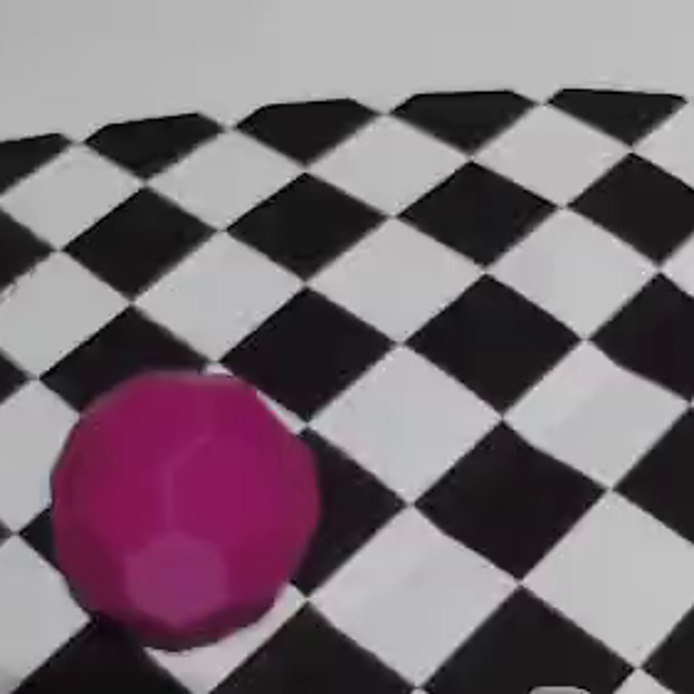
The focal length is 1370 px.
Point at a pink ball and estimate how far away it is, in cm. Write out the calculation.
Pixel: (181, 485)
Edges: (111, 619), (251, 389)
Size in the image = √((251 - 111)² + (619 - 389)²) = 269 px
Real size ≈ 3.3 cm
Distance = focal length × real size / size in the image = 1370 × 3.3 / 269 = 16.8 cm
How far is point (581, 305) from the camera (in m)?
0.21
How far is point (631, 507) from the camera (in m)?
0.19
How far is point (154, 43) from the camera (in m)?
0.25
